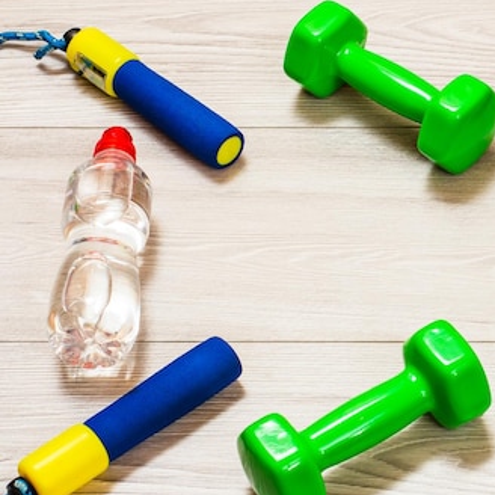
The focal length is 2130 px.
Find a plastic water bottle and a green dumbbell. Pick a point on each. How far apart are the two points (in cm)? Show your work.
Plastic water bottle: at (103, 257), depth ≈ 144.8 cm
Green dumbbell: at (364, 420), depth ≈ 134.0 cm
Gap across the image ≈ 21.0 cm
Depth gap = 144.8 - 134.0 = 10.8 cm
Distance = √(gap across the image² + depth gap²) = √(21.0² + 10.8²) = 23.6 cm
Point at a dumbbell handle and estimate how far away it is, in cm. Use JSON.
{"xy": [368, 418], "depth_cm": 134.0}
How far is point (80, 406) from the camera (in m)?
1.396
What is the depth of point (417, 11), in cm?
163.3
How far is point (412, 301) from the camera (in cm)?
144.7
